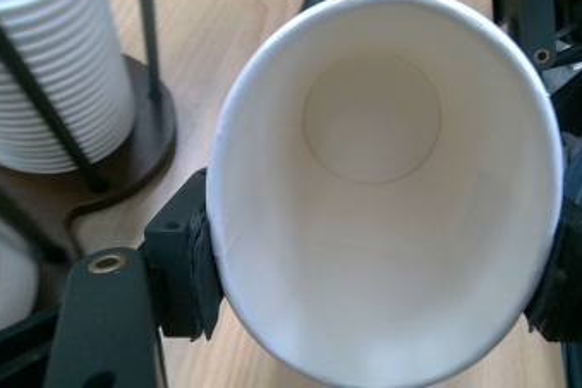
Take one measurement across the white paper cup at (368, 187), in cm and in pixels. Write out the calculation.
Real size ≈ 6.7 cm
Edge pixels: (206, 187), (562, 187)
Size in the image = 562 - 206 = 356 px
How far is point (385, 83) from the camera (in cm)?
10.9
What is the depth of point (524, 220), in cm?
7.5
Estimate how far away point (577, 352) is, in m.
0.22
